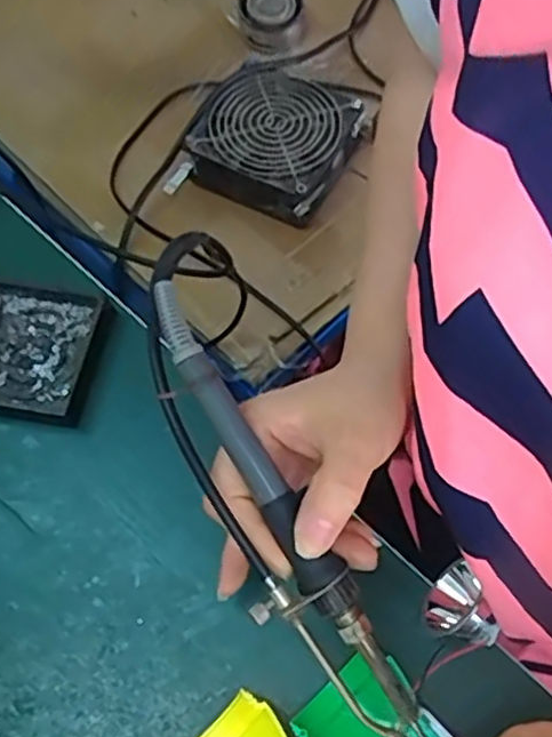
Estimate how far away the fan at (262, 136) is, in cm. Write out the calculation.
Endpoints: (200, 107), (343, 172)
Real span ≈ 13.7 cm
Span in the image = √((343 − 200)² + (172 − 107)²) = 157 px
Focal length ≈ 760 px
Depth = focal length × real span / span in the image = 760 × 13.7 / 157 = 66.3 cm
